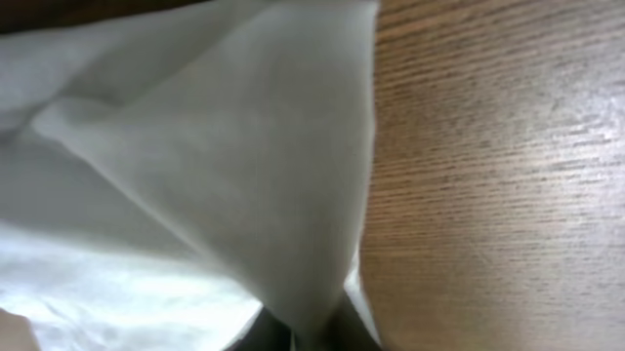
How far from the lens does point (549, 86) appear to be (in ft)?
0.23

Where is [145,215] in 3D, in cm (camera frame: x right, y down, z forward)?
(-6.4, 1.6, 12.3)

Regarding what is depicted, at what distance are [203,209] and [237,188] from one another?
0.02 meters

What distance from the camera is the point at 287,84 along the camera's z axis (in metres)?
0.09

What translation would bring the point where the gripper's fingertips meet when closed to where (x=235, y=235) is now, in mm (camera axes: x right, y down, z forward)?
(-28, -11, 26)

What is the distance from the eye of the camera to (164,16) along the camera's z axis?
0.08 meters

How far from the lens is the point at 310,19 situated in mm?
74

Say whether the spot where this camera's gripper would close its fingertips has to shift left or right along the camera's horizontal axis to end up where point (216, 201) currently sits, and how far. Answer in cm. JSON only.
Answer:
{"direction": "left", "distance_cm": 3.3}

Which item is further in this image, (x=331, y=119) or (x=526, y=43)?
(x=331, y=119)

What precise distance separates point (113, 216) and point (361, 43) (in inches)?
4.46

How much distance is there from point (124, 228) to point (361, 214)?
9.4 cm

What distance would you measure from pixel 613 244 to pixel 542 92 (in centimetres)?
5.7

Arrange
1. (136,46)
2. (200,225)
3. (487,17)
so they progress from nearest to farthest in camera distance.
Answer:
(487,17)
(136,46)
(200,225)

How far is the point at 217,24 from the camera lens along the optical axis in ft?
0.26

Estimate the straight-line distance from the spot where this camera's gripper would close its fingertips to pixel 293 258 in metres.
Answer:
0.03

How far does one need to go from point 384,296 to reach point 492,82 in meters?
0.10

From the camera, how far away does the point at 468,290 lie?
0.12 metres

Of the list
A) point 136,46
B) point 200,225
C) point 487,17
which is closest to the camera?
point 487,17

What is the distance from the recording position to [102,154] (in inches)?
4.28

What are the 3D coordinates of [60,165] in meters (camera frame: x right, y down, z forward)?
(-0.094, -0.003, 0.118)

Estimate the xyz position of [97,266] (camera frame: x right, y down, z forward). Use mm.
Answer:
(-95, 41, 140)

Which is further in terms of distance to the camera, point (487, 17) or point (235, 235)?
point (235, 235)

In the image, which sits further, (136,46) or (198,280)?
(198,280)

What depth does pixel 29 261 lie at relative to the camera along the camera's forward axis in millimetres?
147

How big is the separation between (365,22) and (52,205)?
0.14 meters

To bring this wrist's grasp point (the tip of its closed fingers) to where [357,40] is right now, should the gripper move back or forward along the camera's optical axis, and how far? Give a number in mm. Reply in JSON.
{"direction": "back", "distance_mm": 20}

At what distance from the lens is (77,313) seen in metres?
0.16
